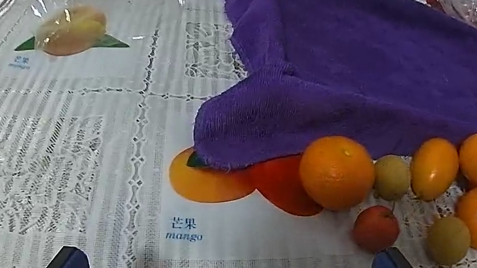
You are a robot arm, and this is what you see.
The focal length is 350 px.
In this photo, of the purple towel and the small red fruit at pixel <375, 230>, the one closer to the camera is the small red fruit.
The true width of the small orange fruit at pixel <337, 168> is 40 millimetres.
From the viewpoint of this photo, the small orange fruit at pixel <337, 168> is 168 millimetres away.
